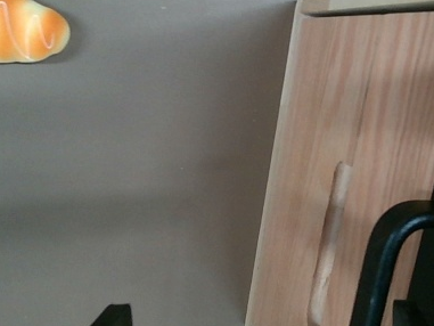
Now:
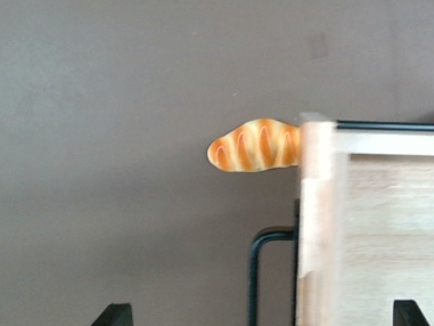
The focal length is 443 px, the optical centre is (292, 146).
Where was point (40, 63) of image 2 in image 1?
out of view
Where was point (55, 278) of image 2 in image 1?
out of view
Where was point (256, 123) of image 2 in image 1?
out of view
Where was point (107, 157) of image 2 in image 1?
out of view
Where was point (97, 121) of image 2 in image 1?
out of view
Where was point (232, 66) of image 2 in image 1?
out of view
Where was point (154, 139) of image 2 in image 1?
out of view
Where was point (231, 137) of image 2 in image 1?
out of view
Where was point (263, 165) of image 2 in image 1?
out of view
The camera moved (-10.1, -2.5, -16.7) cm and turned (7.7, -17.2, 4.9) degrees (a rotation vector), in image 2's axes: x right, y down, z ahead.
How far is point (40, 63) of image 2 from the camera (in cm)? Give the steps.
Same point in image 1: out of view, so can't triangulate
Depth ≈ 54.3 cm
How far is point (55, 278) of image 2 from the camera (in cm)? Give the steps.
Same point in image 1: out of view, so can't triangulate
Depth ≈ 57.1 cm
